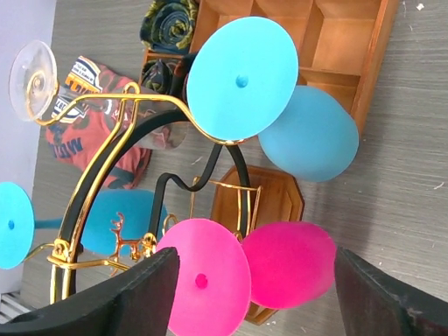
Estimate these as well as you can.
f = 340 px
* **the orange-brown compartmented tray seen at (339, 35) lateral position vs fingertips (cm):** 10 to the right
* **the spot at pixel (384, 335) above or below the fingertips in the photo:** below
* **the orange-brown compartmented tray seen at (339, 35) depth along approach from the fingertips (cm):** 37
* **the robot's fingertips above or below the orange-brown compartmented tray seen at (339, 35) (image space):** below
